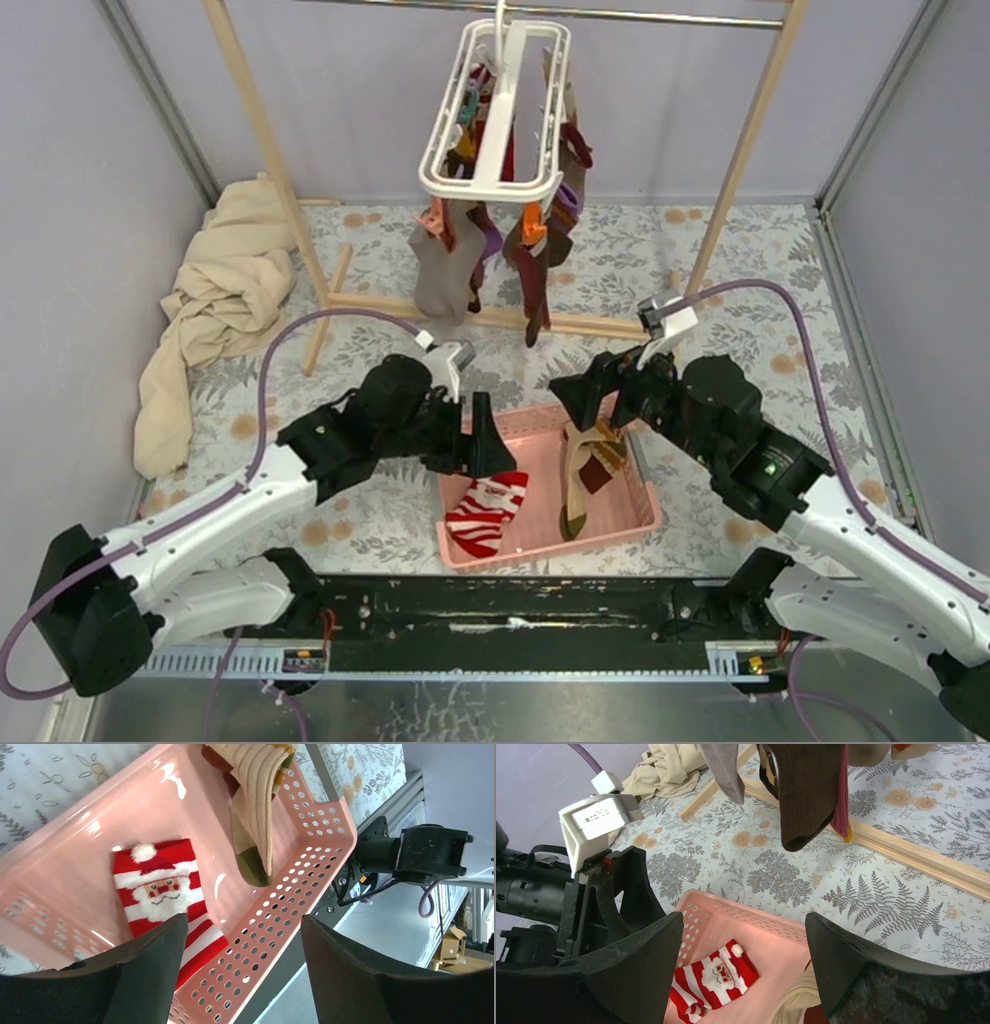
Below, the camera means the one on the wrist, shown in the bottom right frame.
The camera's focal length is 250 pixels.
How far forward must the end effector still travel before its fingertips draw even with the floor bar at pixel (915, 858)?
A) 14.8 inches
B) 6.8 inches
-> B
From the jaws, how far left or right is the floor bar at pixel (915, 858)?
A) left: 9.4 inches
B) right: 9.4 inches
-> B
